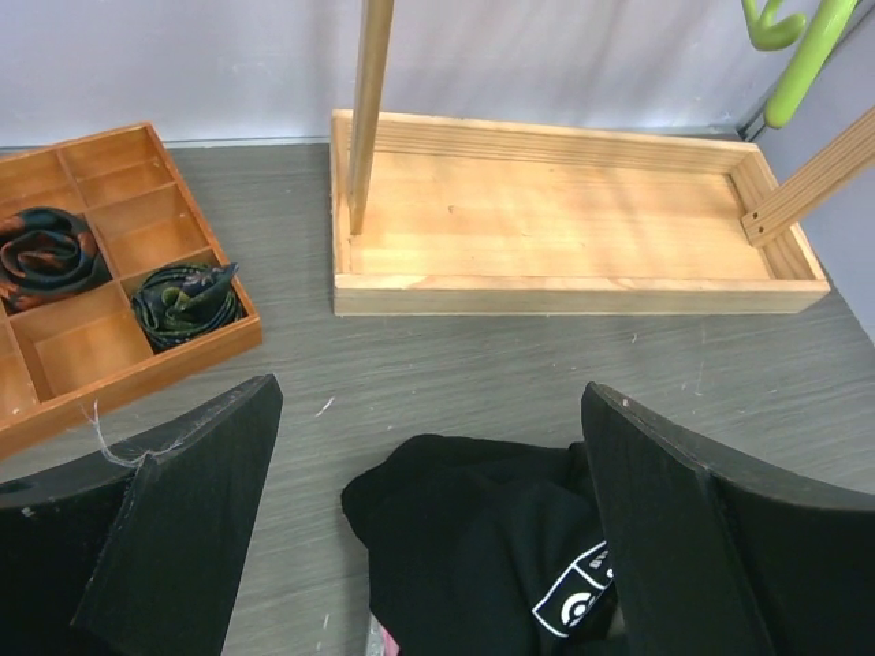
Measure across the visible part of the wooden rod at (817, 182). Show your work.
Real size ≈ 4.4 cm
Edge pixels: (804, 166), (829, 195)
Apparent size = sqrt((829 - 804)^2 + (195 - 166)^2) = 38 px
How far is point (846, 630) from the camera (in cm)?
5.9
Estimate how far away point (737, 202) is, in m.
0.727
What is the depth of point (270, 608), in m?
0.406
